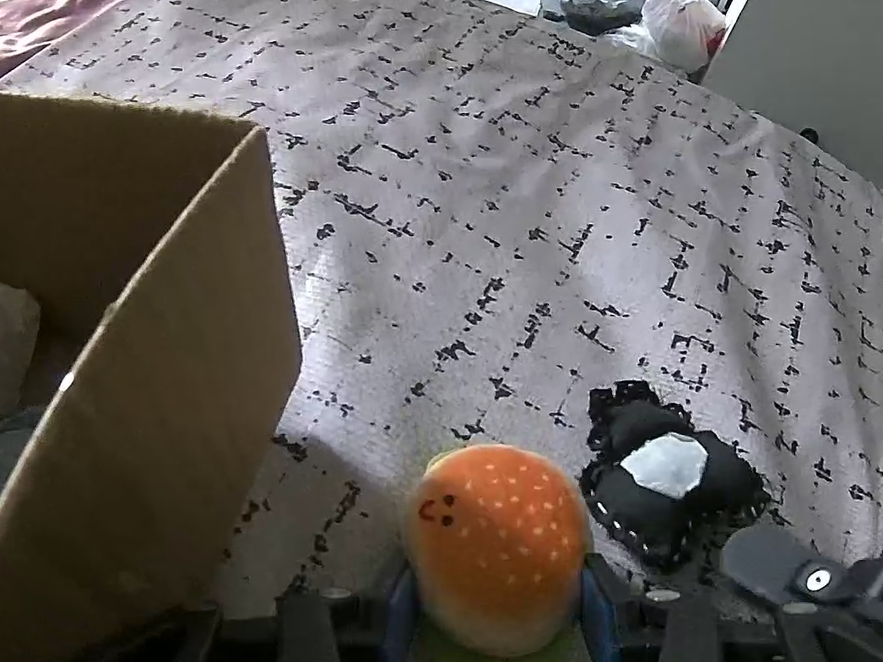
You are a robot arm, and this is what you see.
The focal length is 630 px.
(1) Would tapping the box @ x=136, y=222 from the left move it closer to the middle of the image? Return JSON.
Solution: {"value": "yes"}
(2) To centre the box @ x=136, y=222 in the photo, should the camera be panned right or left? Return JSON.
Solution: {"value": "left"}
